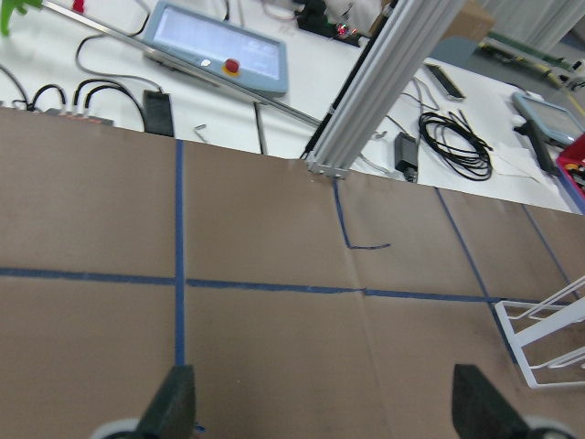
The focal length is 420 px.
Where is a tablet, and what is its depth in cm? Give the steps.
Pixel: (249, 58)
Edges: (146, 27), (287, 74)
Size in pixels = √((287 − 146)² + (74 − 27)²) = 149 px
True size ≈ 27.3 cm
Distance from the camera = focal length × true size ÷ size in pixels = 420 × 27.3 ÷ 149 = 77.0 cm
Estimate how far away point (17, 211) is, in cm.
43.9
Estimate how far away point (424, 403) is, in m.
0.504
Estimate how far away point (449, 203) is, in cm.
70.8
